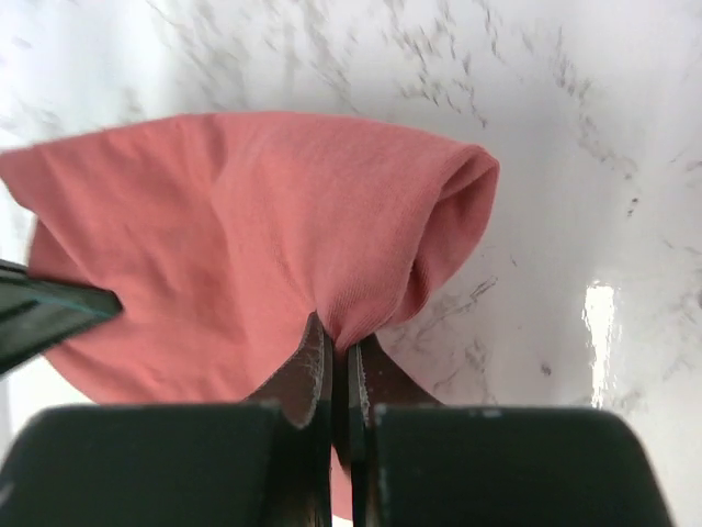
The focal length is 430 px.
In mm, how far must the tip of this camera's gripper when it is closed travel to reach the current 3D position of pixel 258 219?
57

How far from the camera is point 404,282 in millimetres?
121

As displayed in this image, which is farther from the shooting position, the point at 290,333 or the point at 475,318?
the point at 475,318

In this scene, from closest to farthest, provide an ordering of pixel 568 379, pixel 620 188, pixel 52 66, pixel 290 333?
pixel 290 333, pixel 620 188, pixel 568 379, pixel 52 66

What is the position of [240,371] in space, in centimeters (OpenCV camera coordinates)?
(-5.7, 5.6, 22.6)

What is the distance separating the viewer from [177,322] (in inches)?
8.96

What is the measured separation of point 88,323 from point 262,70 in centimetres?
19.1

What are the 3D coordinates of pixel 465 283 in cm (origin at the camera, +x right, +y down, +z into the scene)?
(6.8, 1.1, 24.9)

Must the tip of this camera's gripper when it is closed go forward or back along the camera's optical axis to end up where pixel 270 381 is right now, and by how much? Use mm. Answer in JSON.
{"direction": "back", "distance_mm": 60}

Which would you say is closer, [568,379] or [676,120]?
[676,120]

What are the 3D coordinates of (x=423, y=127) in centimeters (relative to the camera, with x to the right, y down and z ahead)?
(4.3, -7.9, 24.8)

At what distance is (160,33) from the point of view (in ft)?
1.054

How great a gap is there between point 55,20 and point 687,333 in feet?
1.681

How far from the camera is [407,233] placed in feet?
0.391

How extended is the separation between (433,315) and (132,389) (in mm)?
177

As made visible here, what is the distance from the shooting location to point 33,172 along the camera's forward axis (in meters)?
0.216

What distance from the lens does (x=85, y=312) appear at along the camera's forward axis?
22.3 centimetres

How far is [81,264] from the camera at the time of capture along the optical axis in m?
0.221

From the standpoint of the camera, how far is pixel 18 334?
21.0 cm

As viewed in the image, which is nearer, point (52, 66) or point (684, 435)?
point (684, 435)

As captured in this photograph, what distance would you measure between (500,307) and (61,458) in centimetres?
23.7

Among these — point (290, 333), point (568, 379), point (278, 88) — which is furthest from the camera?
point (278, 88)

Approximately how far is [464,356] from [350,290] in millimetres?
158

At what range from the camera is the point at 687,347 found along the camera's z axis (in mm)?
207

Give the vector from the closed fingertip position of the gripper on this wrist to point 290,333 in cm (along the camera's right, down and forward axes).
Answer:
(-2.3, 0.8, 3.0)

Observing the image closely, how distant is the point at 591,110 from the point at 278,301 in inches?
7.06

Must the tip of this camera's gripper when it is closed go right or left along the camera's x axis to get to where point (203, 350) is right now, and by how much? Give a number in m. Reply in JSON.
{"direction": "left", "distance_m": 0.076}
